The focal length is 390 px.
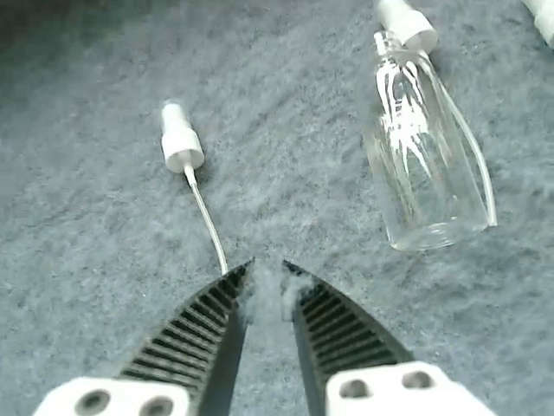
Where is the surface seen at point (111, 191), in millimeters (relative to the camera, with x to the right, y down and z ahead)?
(-108, -9, 256)

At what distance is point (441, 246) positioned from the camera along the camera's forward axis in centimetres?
18.7

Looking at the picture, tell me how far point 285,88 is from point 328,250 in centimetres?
10.5

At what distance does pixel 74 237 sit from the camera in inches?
10.00

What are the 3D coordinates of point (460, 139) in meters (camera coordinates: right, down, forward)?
(0.090, -0.033, 0.193)

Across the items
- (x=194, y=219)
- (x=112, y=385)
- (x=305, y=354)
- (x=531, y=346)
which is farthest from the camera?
(x=194, y=219)

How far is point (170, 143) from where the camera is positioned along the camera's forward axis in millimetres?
233

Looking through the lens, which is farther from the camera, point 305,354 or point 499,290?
point 499,290

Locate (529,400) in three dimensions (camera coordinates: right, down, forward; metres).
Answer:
(0.104, 0.080, 0.160)

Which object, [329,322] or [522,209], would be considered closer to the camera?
[329,322]

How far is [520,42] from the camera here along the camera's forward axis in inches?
8.08

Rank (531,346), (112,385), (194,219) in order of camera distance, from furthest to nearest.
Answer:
1. (194,219)
2. (531,346)
3. (112,385)

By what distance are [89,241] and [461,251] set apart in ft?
0.709

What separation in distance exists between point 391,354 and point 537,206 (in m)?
0.138

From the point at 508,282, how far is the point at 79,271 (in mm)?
237

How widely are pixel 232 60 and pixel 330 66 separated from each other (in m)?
0.067

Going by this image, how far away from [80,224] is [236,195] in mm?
109

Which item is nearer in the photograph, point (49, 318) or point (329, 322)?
point (329, 322)

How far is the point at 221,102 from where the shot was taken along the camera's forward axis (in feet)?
0.827

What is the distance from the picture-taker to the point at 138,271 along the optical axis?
0.761ft

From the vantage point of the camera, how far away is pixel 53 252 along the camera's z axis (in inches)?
10.04

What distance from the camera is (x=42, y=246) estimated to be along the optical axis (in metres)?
0.259

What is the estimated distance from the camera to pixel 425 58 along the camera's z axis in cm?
21.0
